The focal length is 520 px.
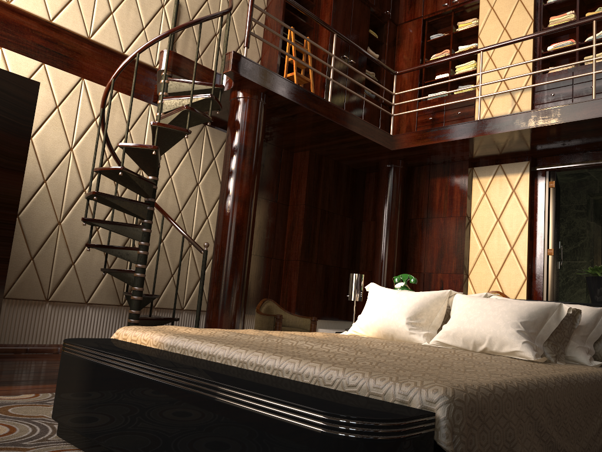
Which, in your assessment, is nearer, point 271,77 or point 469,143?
point 271,77

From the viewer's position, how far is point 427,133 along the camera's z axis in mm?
5224

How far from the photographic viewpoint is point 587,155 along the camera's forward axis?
4988 mm

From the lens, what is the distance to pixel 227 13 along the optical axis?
4.07 metres

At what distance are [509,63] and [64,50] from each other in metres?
4.35

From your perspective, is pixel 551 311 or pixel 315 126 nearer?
pixel 551 311

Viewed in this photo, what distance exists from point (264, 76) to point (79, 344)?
293 cm

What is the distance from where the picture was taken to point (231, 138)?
420 cm

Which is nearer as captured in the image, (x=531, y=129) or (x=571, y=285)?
(x=531, y=129)

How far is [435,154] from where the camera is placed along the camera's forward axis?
18.0 feet

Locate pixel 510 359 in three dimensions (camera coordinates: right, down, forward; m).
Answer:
(0.84, 0.53, 2.09)

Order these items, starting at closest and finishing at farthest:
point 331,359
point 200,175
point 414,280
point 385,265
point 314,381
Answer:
1. point 314,381
2. point 331,359
3. point 414,280
4. point 200,175
5. point 385,265

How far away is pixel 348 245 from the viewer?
617 cm

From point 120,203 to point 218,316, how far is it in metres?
1.10

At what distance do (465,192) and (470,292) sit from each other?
1.06 metres

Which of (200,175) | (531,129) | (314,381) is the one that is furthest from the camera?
(200,175)

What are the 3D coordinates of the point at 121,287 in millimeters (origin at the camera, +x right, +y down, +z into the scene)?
(-1489, 511, 4336)

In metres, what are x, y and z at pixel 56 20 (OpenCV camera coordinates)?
(-1.89, -1.58, 4.02)

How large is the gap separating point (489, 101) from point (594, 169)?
145cm

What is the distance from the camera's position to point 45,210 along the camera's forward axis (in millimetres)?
3909

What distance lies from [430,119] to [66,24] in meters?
3.98

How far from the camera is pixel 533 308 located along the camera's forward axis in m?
2.22

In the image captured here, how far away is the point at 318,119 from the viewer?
478 cm
